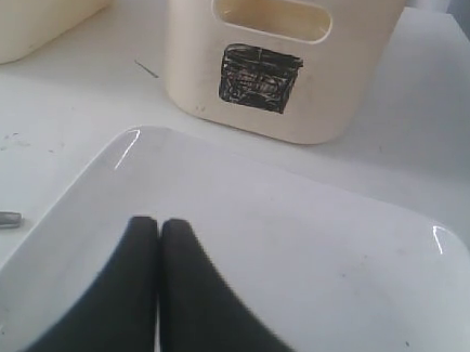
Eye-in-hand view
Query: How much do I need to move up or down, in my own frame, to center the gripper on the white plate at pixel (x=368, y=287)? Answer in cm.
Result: 13.6 down
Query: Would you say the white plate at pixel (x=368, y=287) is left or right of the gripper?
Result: right
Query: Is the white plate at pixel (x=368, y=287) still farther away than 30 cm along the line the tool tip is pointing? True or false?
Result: False
